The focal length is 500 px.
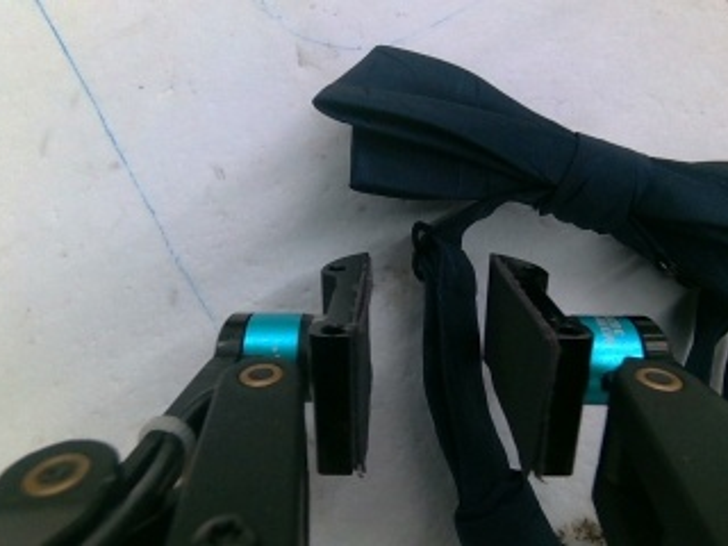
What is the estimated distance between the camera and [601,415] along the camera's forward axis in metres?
0.10

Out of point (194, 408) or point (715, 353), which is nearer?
point (194, 408)

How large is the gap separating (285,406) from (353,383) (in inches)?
0.51

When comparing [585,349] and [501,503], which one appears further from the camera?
[501,503]

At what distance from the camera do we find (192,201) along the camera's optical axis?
0.13 meters

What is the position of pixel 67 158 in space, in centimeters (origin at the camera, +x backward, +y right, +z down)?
(-13.2, -7.8, -3.0)

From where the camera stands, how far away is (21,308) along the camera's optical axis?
12.3 centimetres

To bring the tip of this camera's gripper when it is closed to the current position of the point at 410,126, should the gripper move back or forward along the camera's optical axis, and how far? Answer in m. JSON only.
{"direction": "back", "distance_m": 0.019}

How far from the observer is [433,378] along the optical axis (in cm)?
10.1

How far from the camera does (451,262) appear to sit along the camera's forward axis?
0.304ft

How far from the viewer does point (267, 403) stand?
62 mm

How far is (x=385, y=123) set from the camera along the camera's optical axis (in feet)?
0.31

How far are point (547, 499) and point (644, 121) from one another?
100 millimetres

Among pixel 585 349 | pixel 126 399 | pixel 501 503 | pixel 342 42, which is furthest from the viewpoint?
pixel 342 42

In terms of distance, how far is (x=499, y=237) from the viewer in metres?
0.12

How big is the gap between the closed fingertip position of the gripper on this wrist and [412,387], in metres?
0.02

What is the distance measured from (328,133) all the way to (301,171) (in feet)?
0.04

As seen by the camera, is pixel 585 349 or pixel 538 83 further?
pixel 538 83

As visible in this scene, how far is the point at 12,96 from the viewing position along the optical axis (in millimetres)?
137

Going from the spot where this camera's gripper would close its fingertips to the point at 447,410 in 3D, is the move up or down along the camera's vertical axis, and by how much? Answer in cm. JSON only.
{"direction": "down", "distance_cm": 1.9}

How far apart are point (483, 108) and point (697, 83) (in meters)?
0.07

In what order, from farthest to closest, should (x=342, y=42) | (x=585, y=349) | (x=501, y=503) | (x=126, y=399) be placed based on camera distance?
(x=342, y=42), (x=126, y=399), (x=501, y=503), (x=585, y=349)

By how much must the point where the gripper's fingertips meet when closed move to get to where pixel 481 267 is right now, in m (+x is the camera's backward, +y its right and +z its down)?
(-0.008, 0.015, -0.009)

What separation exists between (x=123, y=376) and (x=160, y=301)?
1.9cm

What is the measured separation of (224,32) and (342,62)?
3.5 centimetres

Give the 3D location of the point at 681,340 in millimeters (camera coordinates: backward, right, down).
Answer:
(-115, 76, 16)

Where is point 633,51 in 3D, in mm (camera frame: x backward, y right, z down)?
(-134, 75, -62)
